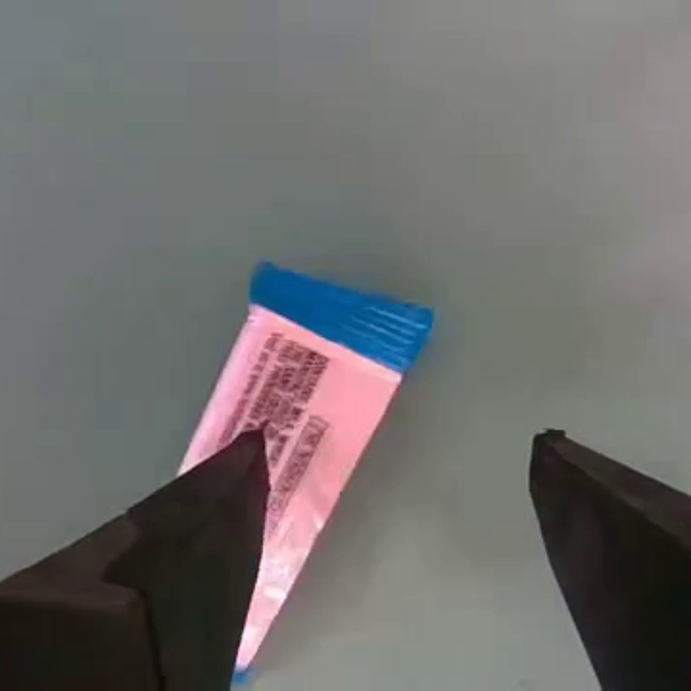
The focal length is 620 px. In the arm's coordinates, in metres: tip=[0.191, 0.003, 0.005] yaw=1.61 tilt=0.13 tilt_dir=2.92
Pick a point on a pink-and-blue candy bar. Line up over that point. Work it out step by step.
Pink-and-blue candy bar: at (302, 452)
Spot straight below the gripper: (393, 430)
Error right in the image ≈ -0.017 m
Error up in the image ≈ 0.004 m
Image right, in the arm's axes = (cos(yaw), sin(yaw)) = (cos(1.61), sin(1.61)) = (-0.039, 0.999)
Image up, in the arm's axes = (-sin(yaw), cos(yaw)) = (-0.999, -0.039)
Move = error right × image right + error up × image up = -0.017 × (-0.039, 0.999) + 0.004 × (-0.999, -0.039) = (-0.003, -0.017) m
Goal = tip + move = (0.191, 0.003) + (-0.003, -0.017) = (0.188, -0.014) m
Length of the move = √((-0.003)² + (-0.017)²) = 0.017 m
Already lined up (within 0.02 m)? 0.017 < 0.02, so yes
